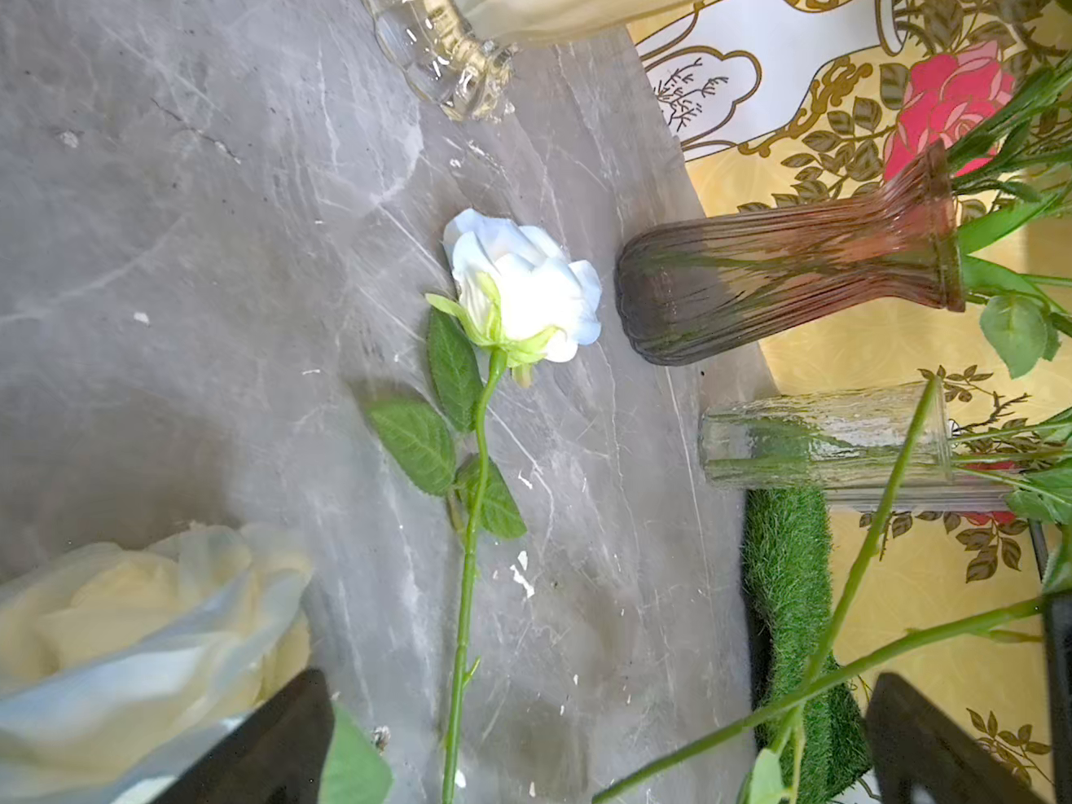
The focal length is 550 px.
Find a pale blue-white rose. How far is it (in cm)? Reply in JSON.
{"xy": [529, 293], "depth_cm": 24.3}
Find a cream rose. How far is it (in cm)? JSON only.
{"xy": [89, 674], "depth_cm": 10.5}
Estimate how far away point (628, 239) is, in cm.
44.5
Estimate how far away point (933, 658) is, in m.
0.75
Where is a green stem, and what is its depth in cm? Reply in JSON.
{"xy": [496, 361], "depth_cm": 26.9}
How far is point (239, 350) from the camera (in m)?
0.19
